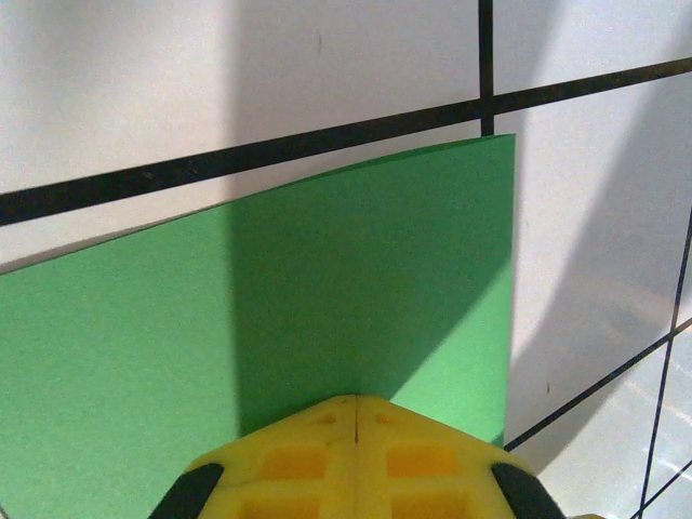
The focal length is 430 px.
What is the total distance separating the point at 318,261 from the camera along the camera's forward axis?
0.256 feet

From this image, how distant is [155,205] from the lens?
63 millimetres

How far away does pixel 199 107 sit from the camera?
0.205 ft

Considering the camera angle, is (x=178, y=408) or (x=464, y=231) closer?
(x=178, y=408)

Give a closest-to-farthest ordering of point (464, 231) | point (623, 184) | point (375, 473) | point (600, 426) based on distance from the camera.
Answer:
1. point (375, 473)
2. point (464, 231)
3. point (623, 184)
4. point (600, 426)

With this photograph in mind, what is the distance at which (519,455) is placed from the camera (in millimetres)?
135

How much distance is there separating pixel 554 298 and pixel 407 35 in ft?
0.27

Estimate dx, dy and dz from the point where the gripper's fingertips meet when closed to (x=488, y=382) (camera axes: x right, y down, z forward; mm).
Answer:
(37, -2, 21)

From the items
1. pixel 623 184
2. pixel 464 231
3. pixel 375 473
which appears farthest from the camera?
pixel 623 184

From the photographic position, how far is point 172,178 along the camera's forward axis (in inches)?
2.49

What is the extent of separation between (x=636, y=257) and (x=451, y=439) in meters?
0.11

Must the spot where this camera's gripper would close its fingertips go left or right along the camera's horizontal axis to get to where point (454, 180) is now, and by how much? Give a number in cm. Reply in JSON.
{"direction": "right", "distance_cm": 2.2}

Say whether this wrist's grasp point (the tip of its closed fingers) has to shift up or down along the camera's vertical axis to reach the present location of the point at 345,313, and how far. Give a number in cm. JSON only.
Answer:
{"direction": "up", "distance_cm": 2.4}

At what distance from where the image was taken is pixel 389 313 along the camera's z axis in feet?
0.29

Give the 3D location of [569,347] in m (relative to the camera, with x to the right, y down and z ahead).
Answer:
(0.070, 0.027, 0.132)

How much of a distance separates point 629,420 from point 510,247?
121mm

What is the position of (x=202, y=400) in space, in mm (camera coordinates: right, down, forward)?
(-25, 24, 74)

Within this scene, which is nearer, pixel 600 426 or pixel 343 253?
pixel 343 253

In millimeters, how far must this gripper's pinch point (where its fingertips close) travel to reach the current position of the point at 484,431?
47

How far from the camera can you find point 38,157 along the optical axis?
0.06 m

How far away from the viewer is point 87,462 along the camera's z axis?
0.07 metres

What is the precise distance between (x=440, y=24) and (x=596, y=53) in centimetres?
4.9

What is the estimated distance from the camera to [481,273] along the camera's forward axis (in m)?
0.10

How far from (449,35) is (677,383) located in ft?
0.62

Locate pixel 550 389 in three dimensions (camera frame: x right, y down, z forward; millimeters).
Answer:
(65, 40, 134)

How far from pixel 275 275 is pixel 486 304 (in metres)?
0.06

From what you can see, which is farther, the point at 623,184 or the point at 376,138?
the point at 623,184
